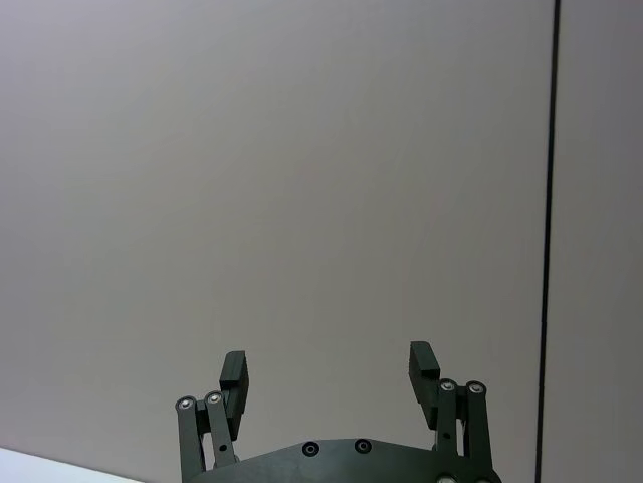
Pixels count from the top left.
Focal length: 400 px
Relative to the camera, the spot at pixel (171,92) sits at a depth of 0.380 m.
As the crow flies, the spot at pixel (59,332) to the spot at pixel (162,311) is 0.161 m.
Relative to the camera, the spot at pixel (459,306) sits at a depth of 0.329 m.
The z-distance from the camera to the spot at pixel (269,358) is 0.395 m.
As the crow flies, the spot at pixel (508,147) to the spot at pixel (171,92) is 0.307 m.
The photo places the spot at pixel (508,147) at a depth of 0.299 m.
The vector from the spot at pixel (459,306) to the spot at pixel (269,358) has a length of 0.190 m.
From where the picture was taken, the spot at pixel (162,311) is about 0.427 m away.
